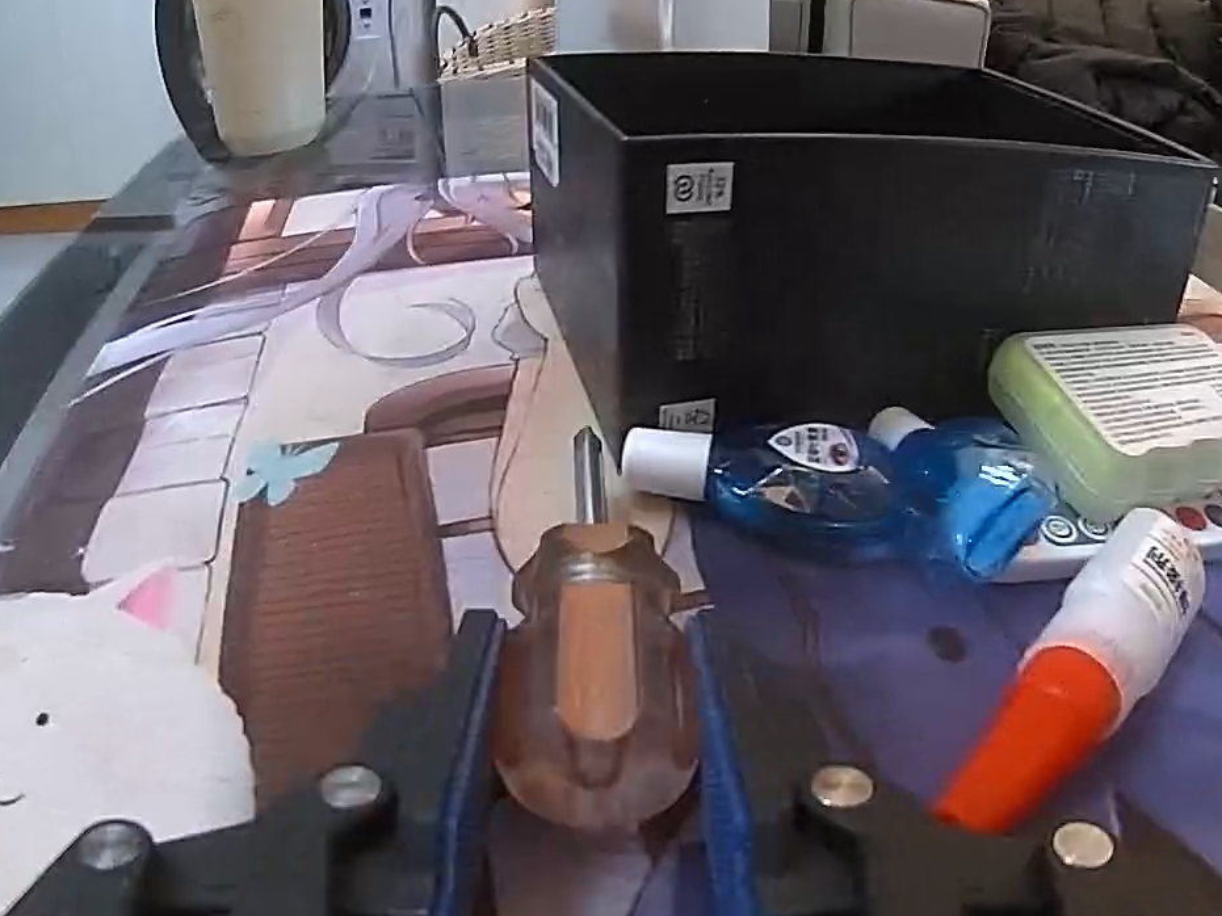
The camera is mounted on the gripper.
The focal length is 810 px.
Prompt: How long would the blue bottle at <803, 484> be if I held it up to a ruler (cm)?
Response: Taking its longest dimension, the blue bottle at <803, 484> measures about 5.6 cm.

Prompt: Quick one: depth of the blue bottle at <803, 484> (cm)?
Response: The blue bottle at <803, 484> lies at roughly 14.9 cm from the camera.

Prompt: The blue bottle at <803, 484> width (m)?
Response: Width-wise, the blue bottle at <803, 484> comes in at 0.021 m.

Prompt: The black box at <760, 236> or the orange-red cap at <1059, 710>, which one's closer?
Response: From the camera's viewpoint, the closer of the orange-red cap at <1059, 710> and the black box at <760, 236> is the orange-red cap.

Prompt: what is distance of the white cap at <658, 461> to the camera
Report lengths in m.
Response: The camera sees the white cap at <658, 461> at a depth of 0.160 m.

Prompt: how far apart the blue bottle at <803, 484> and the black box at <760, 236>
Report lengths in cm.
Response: The 3D distance between the blue bottle at <803, 484> and the black box at <760, 236> comes to 4.8 cm.

